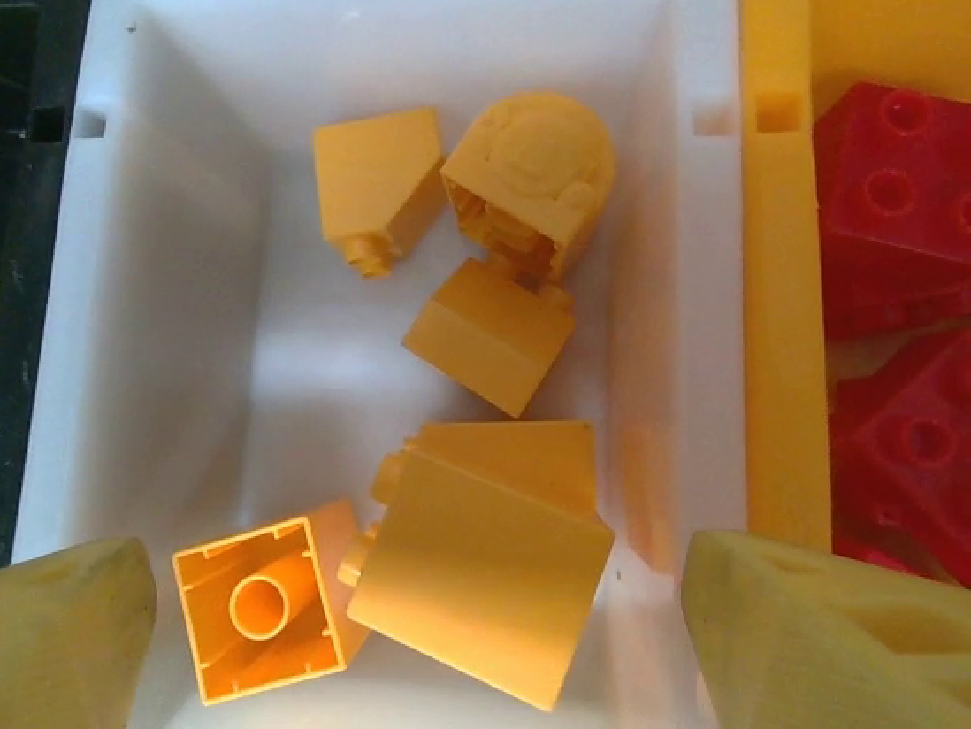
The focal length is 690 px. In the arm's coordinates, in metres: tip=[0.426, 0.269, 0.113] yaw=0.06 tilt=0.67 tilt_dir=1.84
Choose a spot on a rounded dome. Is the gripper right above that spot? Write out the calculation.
Rounded dome: pixel (529, 179)
Going straight down, the gripper lands at: (446, 538)
Offset right in the picture ≈ 0.018 m
Offset up in the picture ≈ 0.071 m
Picture right, in the arm's axes = (cos(yaw), sin(yaw)) = (cos(0.06), sin(0.06)) = (0.998, 0.060)
Picture up, in the arm's axes = (-sin(yaw), cos(yaw)) = (-0.060, 0.998)
Move = offset right × picture right + offset up × picture up = 0.018 × (0.998, 0.060) + 0.071 × (-0.060, 0.998) = (0.014, 0.072) m
Goal = tip + move = (0.426, 0.269) + (0.014, 0.072) = (0.440, 0.341) m
Length of the move = √(0.014² + 0.072²) = 0.073 m
Lined up (within 0.02 m)? 0.073 ≥ 0.02, so no
